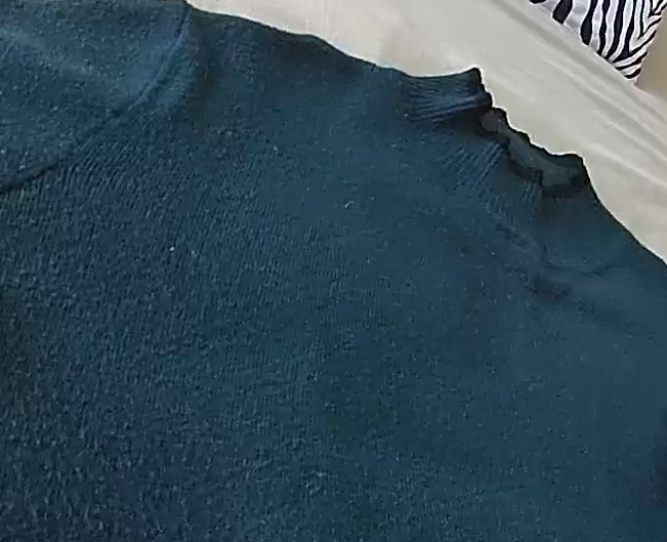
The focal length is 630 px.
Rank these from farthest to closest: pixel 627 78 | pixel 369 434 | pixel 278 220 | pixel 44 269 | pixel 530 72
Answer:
pixel 627 78, pixel 530 72, pixel 278 220, pixel 369 434, pixel 44 269

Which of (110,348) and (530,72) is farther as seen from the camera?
(530,72)

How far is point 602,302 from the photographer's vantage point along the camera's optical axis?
0.303 m

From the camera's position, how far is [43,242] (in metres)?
0.166

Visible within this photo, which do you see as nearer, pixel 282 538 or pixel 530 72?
pixel 282 538

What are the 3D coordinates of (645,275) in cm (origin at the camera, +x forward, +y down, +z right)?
(33.9, -0.2, 18.4)

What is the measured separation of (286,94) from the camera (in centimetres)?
26.0

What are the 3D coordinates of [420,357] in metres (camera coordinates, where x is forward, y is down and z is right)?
(0.214, 0.030, 0.030)

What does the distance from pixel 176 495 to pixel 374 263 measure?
0.114 metres

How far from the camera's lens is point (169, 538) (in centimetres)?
13.7

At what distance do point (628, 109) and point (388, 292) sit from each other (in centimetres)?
45.7

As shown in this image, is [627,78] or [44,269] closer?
[44,269]

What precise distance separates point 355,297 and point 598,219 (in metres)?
0.201

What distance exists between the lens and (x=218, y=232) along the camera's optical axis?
201 mm

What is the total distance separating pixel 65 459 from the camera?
0.444 feet

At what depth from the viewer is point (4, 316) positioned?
14.7 centimetres

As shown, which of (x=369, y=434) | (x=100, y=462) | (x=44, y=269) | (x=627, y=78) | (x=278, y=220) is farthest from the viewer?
(x=627, y=78)

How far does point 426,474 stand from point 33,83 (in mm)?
186

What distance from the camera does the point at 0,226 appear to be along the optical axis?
6.34 inches

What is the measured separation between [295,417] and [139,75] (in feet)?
0.466

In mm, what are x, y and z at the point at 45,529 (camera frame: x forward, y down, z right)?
(123, 54, -68)

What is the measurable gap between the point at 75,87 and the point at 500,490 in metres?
0.203

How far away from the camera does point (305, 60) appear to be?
27.5cm
